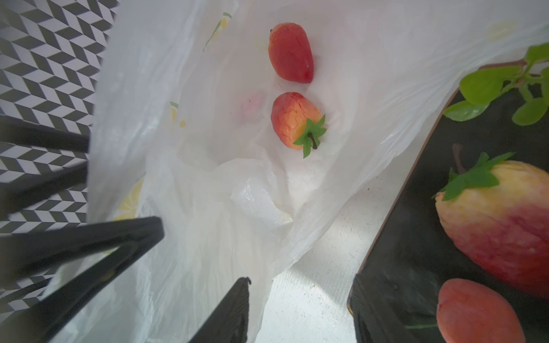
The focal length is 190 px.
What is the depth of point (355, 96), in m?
0.208
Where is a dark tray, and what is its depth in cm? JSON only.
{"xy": [412, 259], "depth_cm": 14.9}
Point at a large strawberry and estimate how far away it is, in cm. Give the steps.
Pixel: (296, 117)
Endpoints: (274, 101), (319, 143)
Apparent size = √((319 − 274)² + (143 − 101)²) = 62 px
True size ≈ 6.9 cm
Distance = focal length × true size ÷ apparent size = 190 × 6.9 ÷ 62 = 21.1 cm
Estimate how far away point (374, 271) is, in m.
0.163
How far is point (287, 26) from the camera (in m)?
0.222
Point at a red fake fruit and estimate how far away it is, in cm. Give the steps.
Pixel: (290, 55)
Endpoints: (269, 57), (311, 50)
Apparent size = √((311 − 269)² + (57 − 50)²) = 43 px
True size ≈ 5.2 cm
Distance = focal length × true size ÷ apparent size = 190 × 5.2 ÷ 43 = 23.0 cm
